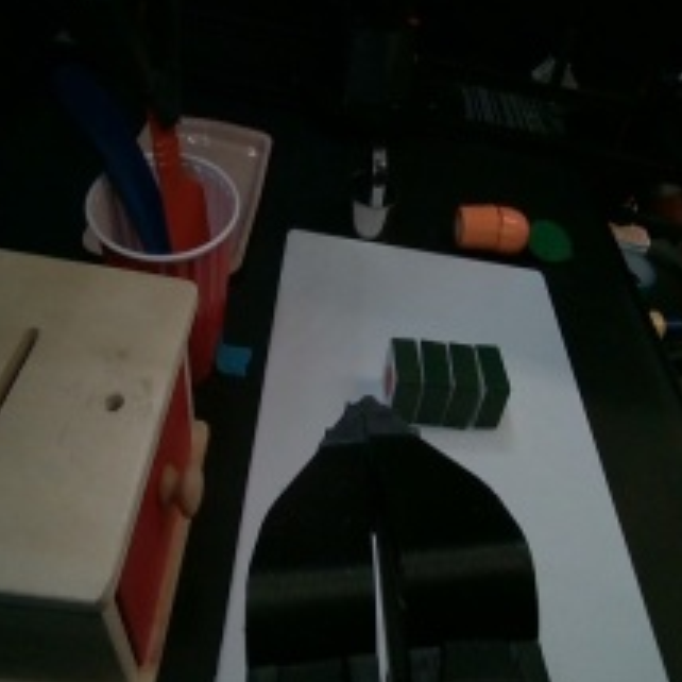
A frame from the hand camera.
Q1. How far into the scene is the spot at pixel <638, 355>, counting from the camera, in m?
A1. 0.464 meters

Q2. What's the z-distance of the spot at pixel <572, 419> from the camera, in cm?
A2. 40.6 centimeters

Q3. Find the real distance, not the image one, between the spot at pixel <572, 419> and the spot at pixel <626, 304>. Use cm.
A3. 17.0 centimeters

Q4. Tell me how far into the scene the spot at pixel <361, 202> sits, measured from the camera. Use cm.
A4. 50.3 centimeters

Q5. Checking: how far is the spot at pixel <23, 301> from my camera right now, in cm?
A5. 25.8 centimeters

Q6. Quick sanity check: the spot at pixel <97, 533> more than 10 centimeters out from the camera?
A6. yep

